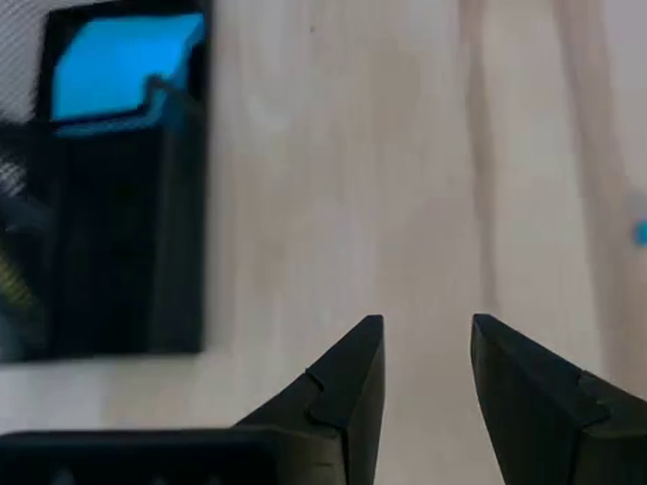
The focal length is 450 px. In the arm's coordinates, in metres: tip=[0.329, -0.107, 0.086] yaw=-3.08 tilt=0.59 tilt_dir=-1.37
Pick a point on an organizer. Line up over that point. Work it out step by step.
Organizer: pixel (77, 206)
Where the gripper would land: (426, 343)
Offset right in the image ≈ -0.177 m
Offset up in the image ≈ 0.070 m
Image right, in the arm's axes = (cos(yaw), sin(yaw)) = (cos(-3.08), sin(-3.08)) = (-0.998, -0.062)
Image up, in the arm's axes = (-sin(yaw), cos(yaw)) = (0.062, -0.998)
Move = offset right * image right + offset up * image up = -0.177 * (-0.998, -0.062) + 0.070 * (0.062, -0.998) = (0.181, -0.059) m
New position = tip + move = (0.329, -0.107) + (0.181, -0.059) = (0.510, -0.166) m
Distance to move = sqrt(0.181^2 + (-0.059)^2) = 0.190 m
Lined up before the move (within 0.02 m)? 0.190 >= 0.02, so no
